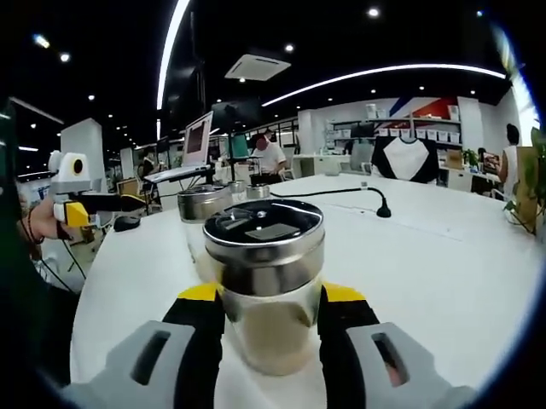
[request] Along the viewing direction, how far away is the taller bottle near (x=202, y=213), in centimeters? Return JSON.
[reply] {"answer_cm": 14.2}
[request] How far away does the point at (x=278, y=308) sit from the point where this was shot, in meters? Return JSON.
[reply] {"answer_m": 0.065}
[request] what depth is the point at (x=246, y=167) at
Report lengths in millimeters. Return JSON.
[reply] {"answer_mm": 2310}
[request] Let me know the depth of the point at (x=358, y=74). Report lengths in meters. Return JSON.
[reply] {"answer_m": 2.594}
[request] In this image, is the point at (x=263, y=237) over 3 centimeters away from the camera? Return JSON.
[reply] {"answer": true}
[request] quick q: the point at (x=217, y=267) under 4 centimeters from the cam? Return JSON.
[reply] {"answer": false}
